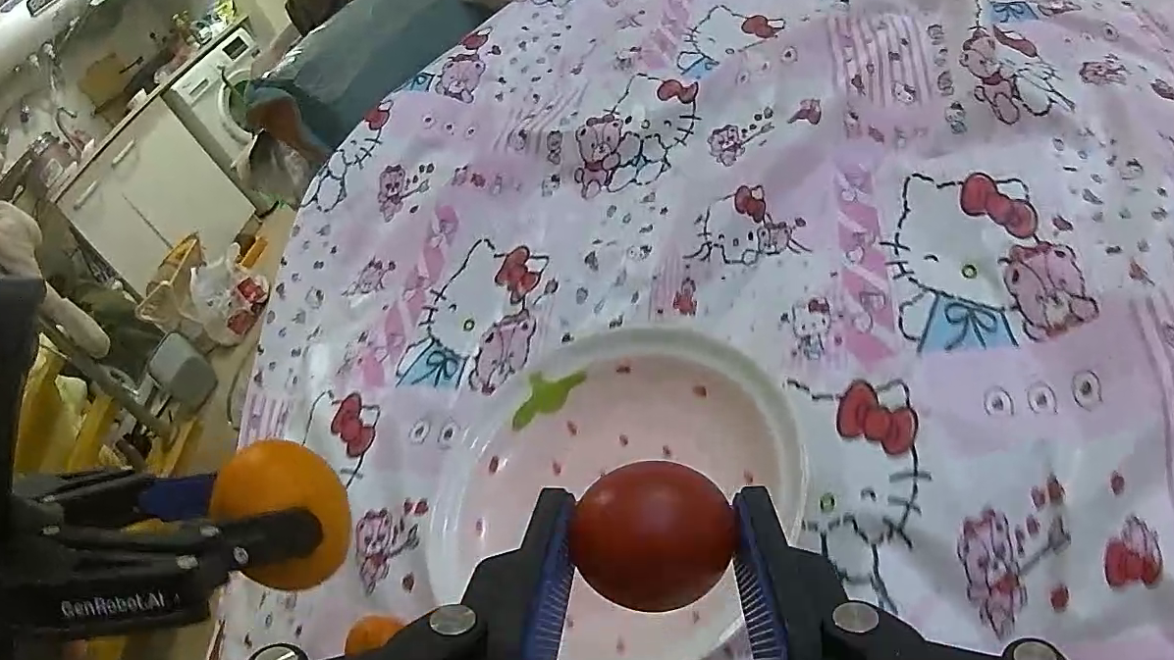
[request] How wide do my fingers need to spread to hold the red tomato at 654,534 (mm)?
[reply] 30 mm
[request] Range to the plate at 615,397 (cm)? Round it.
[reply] 34 cm
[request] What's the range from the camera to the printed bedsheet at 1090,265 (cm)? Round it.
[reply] 25 cm
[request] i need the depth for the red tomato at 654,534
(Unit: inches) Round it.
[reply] 4 in
